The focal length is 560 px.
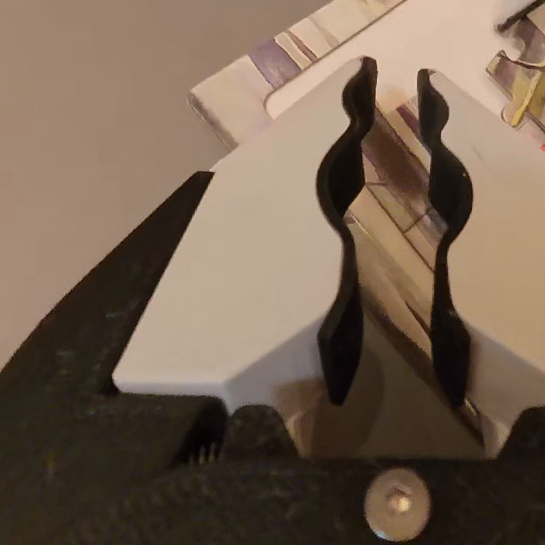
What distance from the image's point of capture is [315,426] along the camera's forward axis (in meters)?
0.151

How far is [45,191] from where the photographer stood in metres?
0.146

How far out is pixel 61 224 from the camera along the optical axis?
146 millimetres

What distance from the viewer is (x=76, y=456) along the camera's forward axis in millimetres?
70

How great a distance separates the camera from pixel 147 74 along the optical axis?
0.153 meters
